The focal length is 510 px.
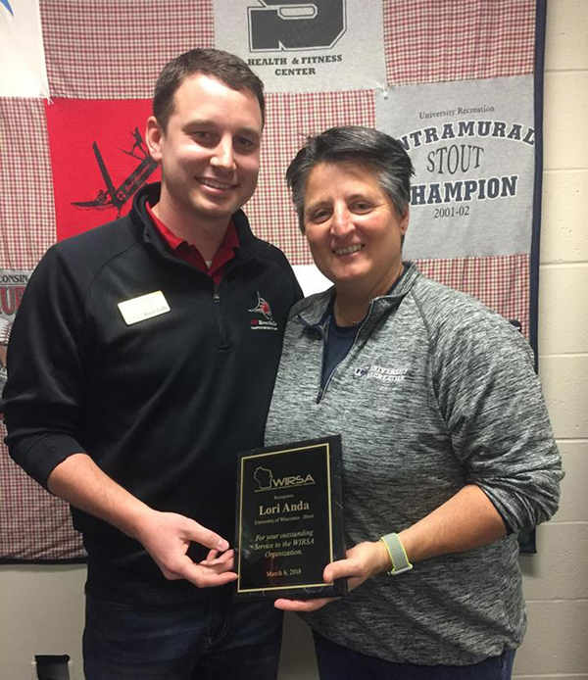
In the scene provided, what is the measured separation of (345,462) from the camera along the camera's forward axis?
0.95m

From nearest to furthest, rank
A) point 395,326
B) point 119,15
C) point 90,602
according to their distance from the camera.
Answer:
point 395,326 < point 90,602 < point 119,15

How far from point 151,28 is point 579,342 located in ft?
5.06

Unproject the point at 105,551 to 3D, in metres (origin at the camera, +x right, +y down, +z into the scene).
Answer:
(-0.40, 0.45, 1.08)

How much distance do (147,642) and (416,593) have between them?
0.58m

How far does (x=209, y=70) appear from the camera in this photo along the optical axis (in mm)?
1038

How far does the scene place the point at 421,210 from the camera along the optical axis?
1490mm

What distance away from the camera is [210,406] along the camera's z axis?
1.05m

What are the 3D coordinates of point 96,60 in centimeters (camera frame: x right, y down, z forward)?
(-55, -78, 143)

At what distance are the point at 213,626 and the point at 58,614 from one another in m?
0.82

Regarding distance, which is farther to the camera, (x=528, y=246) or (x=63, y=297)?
(x=528, y=246)

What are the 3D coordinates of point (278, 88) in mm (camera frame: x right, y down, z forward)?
(-43, -714, 1454)

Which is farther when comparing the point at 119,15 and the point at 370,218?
the point at 119,15

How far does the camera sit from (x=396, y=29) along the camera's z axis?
1.42m

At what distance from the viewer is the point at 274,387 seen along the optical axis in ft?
3.67

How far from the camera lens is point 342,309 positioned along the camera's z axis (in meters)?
1.11

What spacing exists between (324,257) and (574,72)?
1.05 m

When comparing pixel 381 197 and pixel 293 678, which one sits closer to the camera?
pixel 381 197

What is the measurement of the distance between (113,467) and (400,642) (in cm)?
65

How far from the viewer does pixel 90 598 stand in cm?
116

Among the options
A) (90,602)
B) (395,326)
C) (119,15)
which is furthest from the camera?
(119,15)

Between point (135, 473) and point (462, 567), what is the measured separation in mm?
660

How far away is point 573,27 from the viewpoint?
145 cm
